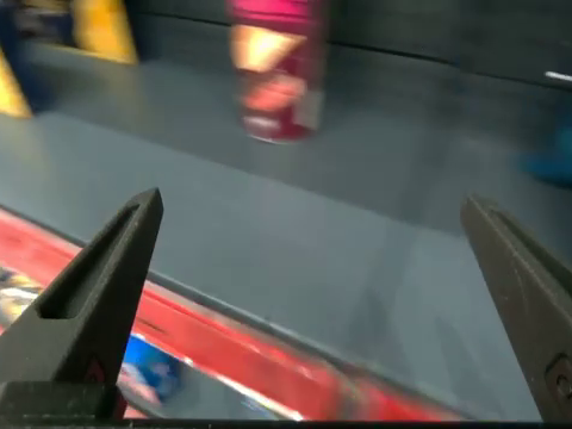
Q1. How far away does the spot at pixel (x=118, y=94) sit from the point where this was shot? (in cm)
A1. 44.4 cm

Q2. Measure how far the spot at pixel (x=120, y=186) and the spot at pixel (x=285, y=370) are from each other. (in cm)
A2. 20.7 cm

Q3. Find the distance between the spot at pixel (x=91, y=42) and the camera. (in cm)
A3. 49.5 cm

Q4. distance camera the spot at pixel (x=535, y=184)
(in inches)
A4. 12.7 in

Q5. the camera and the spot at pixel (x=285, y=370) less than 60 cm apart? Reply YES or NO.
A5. YES

